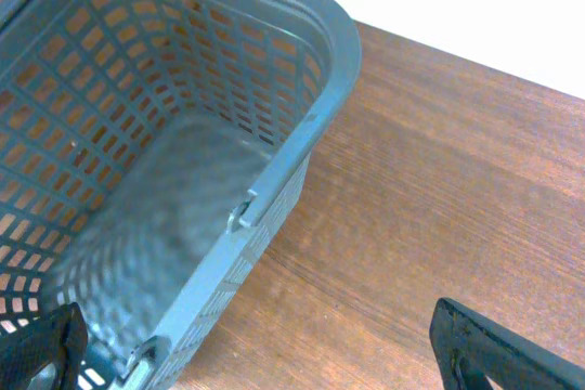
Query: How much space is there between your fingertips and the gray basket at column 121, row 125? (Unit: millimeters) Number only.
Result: 429
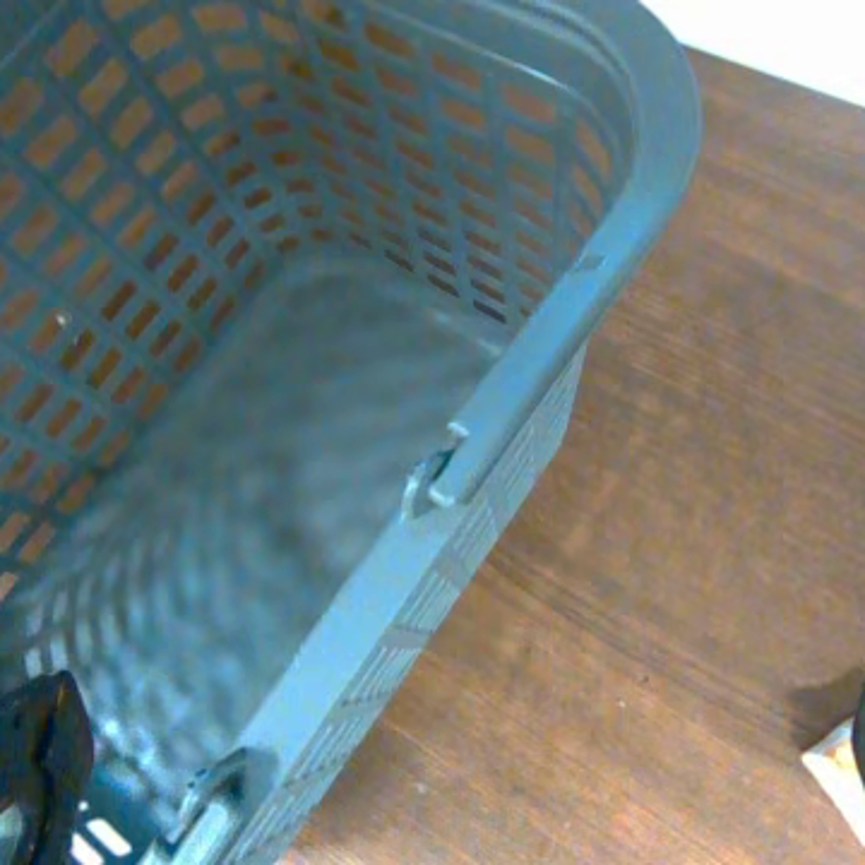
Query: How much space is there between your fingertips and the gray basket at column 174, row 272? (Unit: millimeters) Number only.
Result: 432
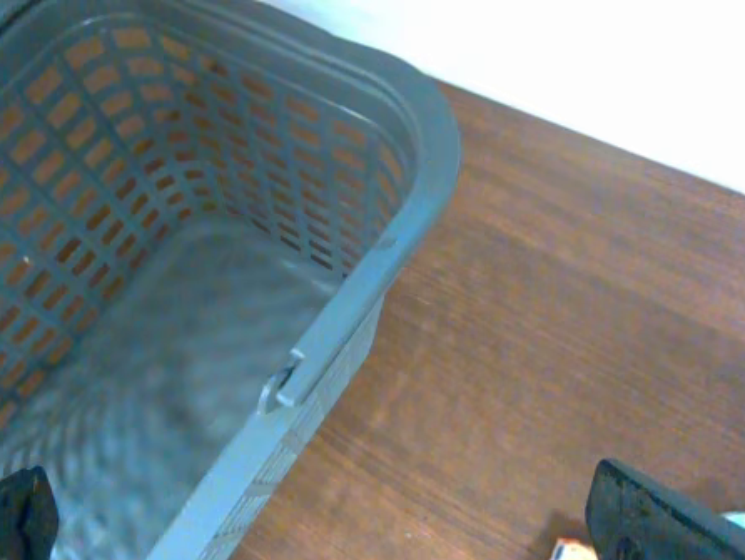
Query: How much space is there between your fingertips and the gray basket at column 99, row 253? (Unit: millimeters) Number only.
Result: 435
